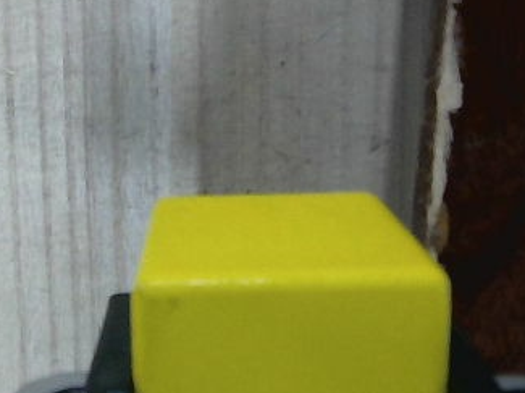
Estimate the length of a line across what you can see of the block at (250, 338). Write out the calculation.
Actual size ≈ 5.2 cm
Edge pixels: (133, 338), (448, 338)
Size in pixels = 448 - 133 = 315 px
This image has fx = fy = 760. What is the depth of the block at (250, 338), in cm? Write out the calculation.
Distance from the camera = focal length · actual size / size in pixels = 760 · 5.2 / 315 = 12.5 cm
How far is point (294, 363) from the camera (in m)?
0.125
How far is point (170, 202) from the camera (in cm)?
16.6
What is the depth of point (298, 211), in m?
0.159
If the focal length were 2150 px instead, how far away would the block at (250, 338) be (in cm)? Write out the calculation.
Distance from the camera = focal length · actual size / size in pixels = 2150 · 5.2 / 315 = 35.5 cm
